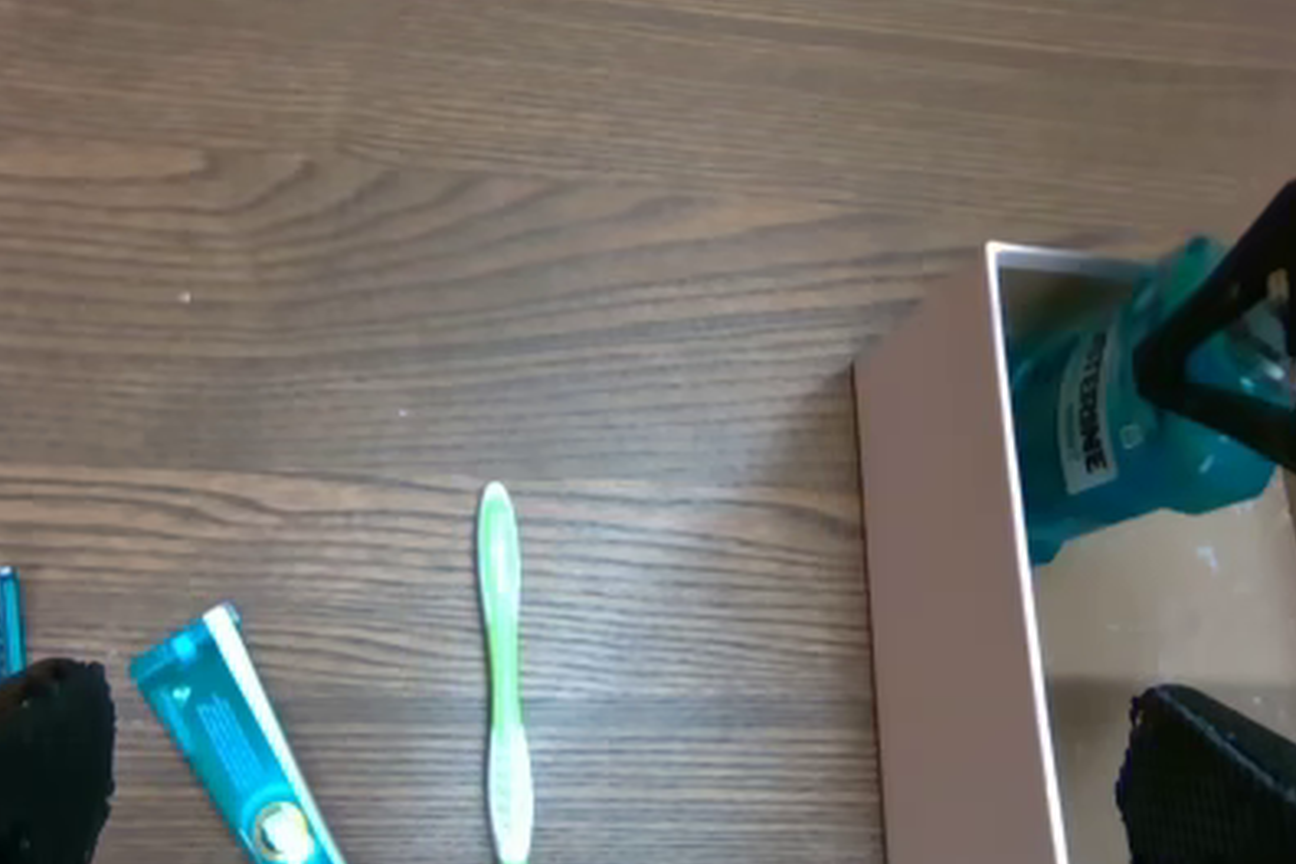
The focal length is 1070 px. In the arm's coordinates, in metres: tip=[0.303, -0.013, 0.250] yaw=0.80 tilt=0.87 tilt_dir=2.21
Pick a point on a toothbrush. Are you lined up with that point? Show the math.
Toothbrush: at (512, 787)
Spot straight below the gripper: (446, 775)
Offset right in the picture ≈ 0.020 m
Offset up in the picture ≈ -0.003 m
Picture right, in the arm's axes = (cos(yaw), sin(yaw)) = (cos(0.80), sin(0.80)) = (0.697, 0.717)
Picture up, in the arm's axes = (-sin(yaw), cos(yaw)) = (-0.717, 0.697)
Move = offset right × picture right + offset up × picture up = 0.020 × (0.697, 0.717) + (-0.003) × (-0.717, 0.697) = (0.016, 0.012) m
Target = tip + move = (0.303, -0.013) + (0.016, 0.012) = (0.319, -0.001) m
Length of the move = √(0.016² + 0.012²) = 0.02000 m
Lined up (within 0.02 m)? 0.02000 ≥ 0.02, so no
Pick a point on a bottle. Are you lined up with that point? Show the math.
Bottle: at (1120, 459)
Spot straight below the gripper: (446, 775)
Offset right in the picture ≈ 0.177 m
Offset up in the picture ≈ 0.083 m
Picture right, in the arm's axes = (cos(yaw), sin(yaw)) = (cos(0.80), sin(0.80)) = (0.697, 0.717)
Picture up, in the arm's axes = (-sin(yaw), cos(yaw)) = (-0.717, 0.697)
Move = offset right × picture right + offset up × picture up = 0.177 × (0.697, 0.717) + 0.083 × (-0.717, 0.697) = (0.064, 0.185) m
Target = tip + move = (0.303, -0.013) + (0.064, 0.185) = (0.367, 0.172) m
Length of the move = √(0.064² + 0.185²) = 0.196 m
Lined up (within 0.02 m)? 0.196 ≥ 0.02, so no
